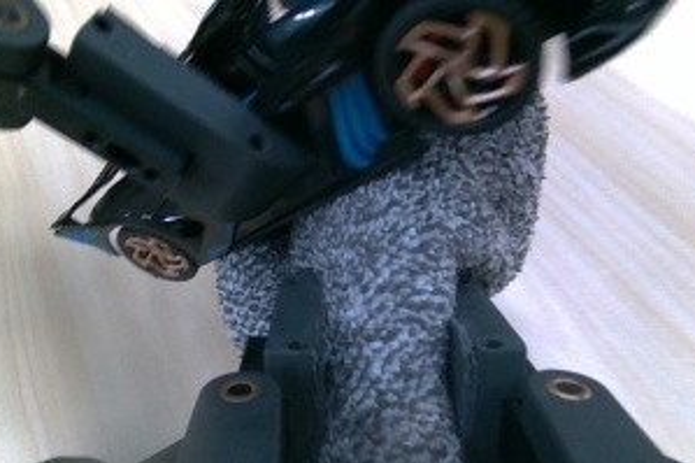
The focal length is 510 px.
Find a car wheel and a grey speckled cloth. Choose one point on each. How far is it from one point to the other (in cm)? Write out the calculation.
Car wheel: pixel (454, 73), depth ≈ 6.6 cm
Grey speckled cloth: pixel (438, 222), depth ≈ 8.9 cm
Difference across the image ≈ 1.7 cm
Depth difference = 8.9 − 6.6 = 2.3 cm
Straight-line distance = √(difference across the image² + depth difference²) = √(1.7² + 2.3²) = 2.9 cm
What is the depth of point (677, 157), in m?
0.19
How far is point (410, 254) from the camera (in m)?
0.09
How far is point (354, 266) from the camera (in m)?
0.09
